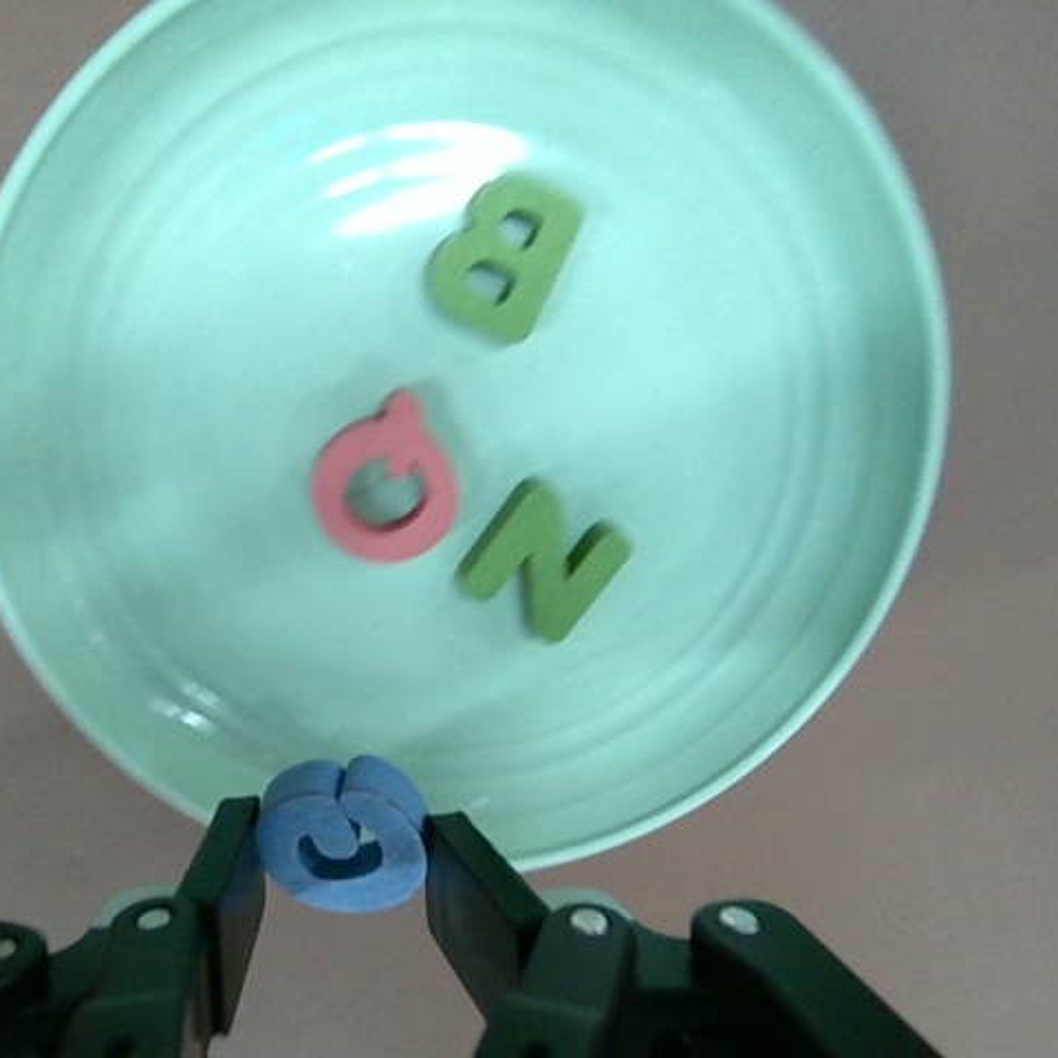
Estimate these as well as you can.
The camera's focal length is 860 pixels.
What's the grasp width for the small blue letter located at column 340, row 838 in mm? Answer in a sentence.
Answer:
The small blue letter located at column 340, row 838 has a width of 28 millimetres.
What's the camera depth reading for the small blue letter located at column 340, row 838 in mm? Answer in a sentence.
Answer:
The camera is separated from the small blue letter located at column 340, row 838 by 146 millimetres.
